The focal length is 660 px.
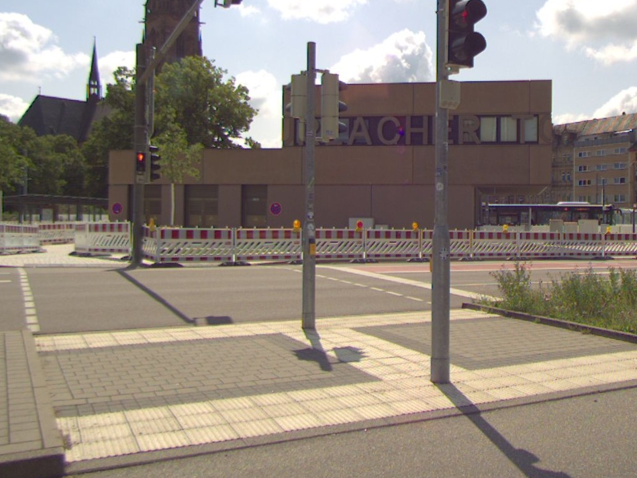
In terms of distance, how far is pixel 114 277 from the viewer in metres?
13.8

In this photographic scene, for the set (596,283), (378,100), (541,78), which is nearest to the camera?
(596,283)

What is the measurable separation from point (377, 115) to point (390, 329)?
2440 cm

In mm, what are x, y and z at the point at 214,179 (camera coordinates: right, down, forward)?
(-5018, -2851, 33589)

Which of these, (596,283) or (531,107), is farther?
(531,107)

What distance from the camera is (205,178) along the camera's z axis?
33.7 metres

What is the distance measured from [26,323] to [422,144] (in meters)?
24.1

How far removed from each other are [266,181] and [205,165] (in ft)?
10.7

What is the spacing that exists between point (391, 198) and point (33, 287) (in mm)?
20665

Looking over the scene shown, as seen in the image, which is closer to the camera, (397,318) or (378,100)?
(397,318)

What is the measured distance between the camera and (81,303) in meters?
10.5

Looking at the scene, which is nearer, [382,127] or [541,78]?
[541,78]

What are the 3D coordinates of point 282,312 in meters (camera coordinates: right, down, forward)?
(-0.49, 1.01, 9.74)

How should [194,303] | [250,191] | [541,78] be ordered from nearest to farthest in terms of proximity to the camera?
[194,303] < [541,78] < [250,191]

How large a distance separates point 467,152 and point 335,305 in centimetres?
2155

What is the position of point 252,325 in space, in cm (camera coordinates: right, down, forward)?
(-80, 103, 844)

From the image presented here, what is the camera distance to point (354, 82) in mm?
31468

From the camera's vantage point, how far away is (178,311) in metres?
9.79

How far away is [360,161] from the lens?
103 feet

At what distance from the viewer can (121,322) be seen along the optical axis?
8856mm

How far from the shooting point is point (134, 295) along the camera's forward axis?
37.1 feet

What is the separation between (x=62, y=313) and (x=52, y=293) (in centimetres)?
219

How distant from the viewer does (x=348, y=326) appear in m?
8.35
